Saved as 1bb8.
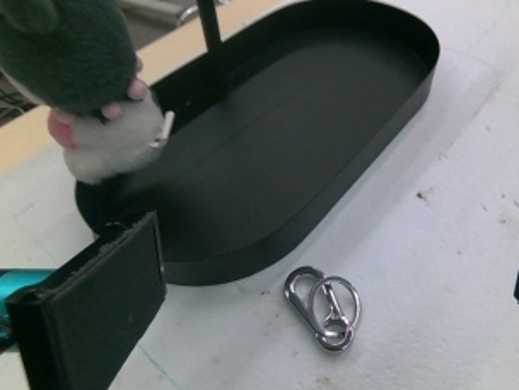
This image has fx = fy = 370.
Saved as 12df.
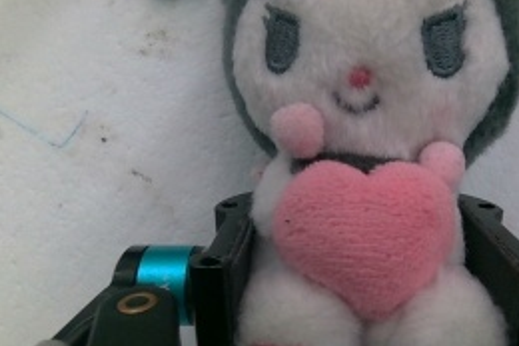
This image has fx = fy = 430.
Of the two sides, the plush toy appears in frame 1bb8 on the left.
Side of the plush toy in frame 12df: right.
